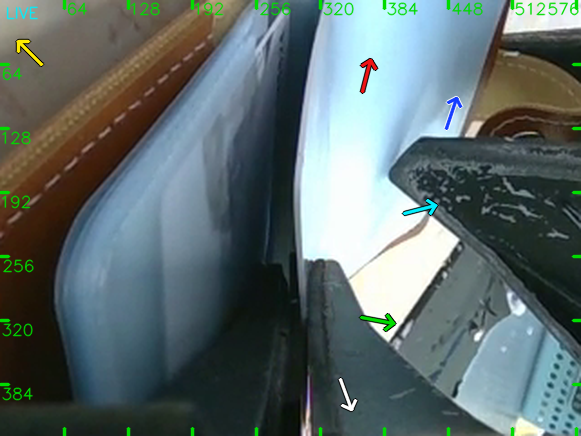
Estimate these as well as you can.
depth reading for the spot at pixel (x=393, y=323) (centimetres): 28
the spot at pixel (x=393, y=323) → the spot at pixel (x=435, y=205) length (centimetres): 12
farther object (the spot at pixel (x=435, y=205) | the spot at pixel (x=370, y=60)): spot at pixel (x=435, y=205)
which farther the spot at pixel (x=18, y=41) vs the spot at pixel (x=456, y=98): spot at pixel (x=456, y=98)
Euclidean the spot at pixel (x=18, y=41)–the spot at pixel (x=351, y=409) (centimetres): 5
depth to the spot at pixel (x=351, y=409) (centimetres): 8
